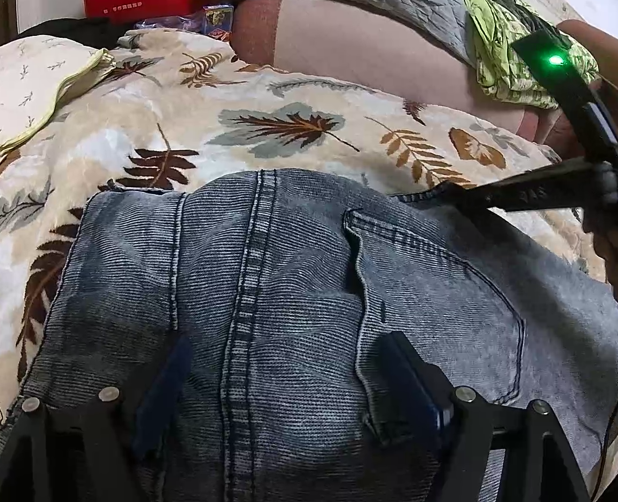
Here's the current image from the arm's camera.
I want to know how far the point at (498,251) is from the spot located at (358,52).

The real-world distance between the point at (498,251) and the spot located at (358,52) is approximately 0.489 metres.

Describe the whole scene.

A gray denim garment with a stitched pocket is spread over a cream cover printed with brown and gray leaves. Behind it are a pinkish-brown padded surface, some folded cloths and a red object. Black gripper parts reach in from the bottom and the right.

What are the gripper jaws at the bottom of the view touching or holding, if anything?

Gray denim fabric

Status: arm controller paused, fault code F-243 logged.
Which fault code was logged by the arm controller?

The arm controller logged fault code F-243.

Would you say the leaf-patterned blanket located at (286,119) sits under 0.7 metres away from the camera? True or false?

true

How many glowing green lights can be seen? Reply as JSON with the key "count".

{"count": 1}

